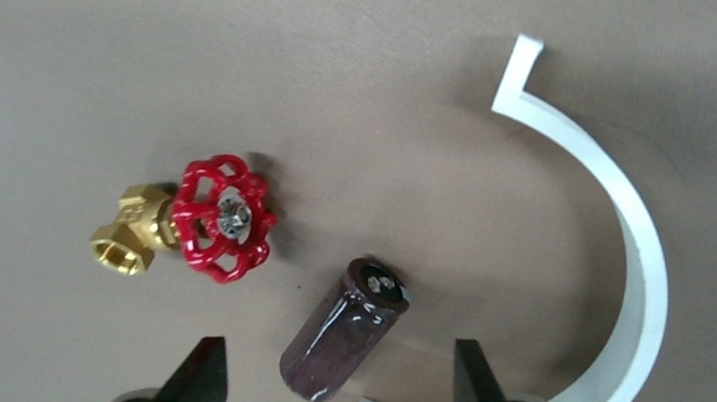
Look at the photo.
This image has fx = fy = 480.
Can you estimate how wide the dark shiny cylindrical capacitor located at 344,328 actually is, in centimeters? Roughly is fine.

Approx. 3 cm

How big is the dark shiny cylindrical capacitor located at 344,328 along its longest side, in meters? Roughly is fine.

Approx. 0.07 m

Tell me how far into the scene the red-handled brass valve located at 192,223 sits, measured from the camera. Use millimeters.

Approx. 173 mm

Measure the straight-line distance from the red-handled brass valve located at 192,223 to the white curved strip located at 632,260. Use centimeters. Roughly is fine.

Approx. 16 cm

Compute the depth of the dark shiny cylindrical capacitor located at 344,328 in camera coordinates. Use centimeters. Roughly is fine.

Approx. 19 cm

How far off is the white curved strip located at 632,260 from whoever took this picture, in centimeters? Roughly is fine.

Approx. 17 cm

